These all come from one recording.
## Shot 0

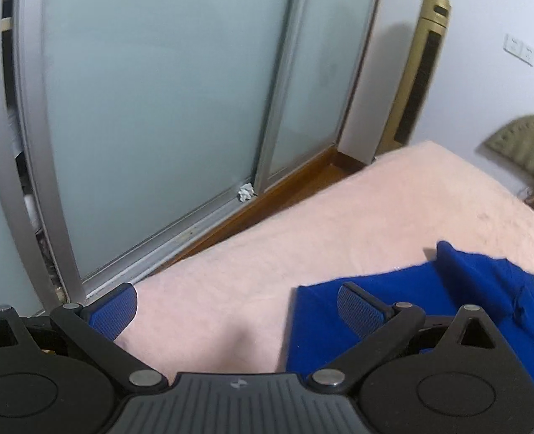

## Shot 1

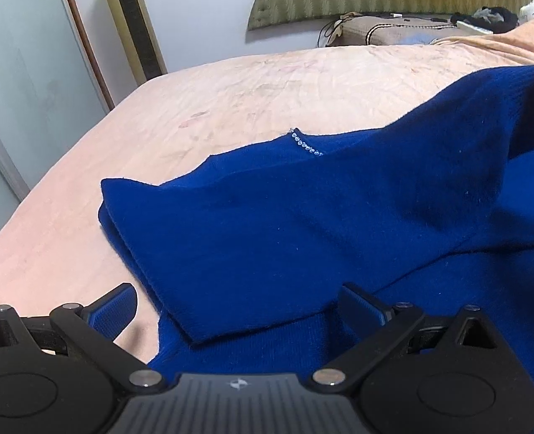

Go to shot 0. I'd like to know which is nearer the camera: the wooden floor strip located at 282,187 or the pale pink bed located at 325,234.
the pale pink bed
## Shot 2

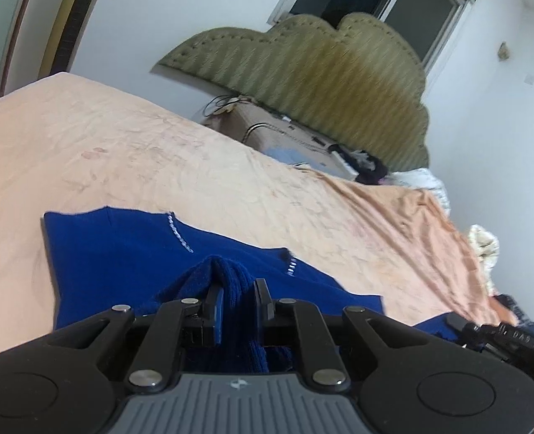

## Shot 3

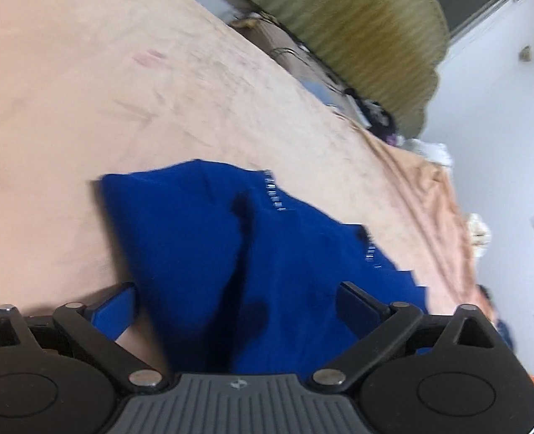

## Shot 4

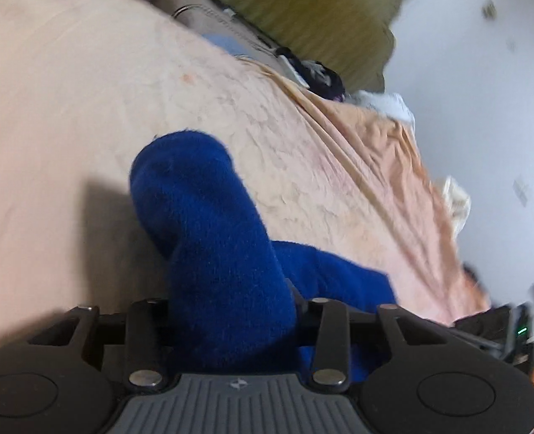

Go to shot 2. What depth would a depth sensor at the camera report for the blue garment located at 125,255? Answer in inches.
10.8 in
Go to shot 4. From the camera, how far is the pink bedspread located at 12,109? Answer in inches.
5.0 in
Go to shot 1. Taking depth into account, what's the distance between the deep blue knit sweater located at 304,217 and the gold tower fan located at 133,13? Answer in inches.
44.3 in
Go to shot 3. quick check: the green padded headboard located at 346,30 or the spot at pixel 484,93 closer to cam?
the green padded headboard located at 346,30
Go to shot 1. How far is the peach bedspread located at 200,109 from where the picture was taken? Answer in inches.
16.5 in
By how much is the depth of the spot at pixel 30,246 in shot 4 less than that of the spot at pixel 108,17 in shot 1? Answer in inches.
37.3 in
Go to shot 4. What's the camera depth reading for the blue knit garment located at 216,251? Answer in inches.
4.1 in
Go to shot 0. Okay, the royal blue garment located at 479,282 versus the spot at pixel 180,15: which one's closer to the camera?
the royal blue garment located at 479,282
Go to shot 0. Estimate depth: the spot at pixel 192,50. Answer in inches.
20.8 in
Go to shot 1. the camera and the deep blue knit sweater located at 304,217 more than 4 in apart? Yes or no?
yes
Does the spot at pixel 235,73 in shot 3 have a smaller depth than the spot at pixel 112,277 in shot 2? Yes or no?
no
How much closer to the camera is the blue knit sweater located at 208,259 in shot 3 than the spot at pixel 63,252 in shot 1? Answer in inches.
2.7 in
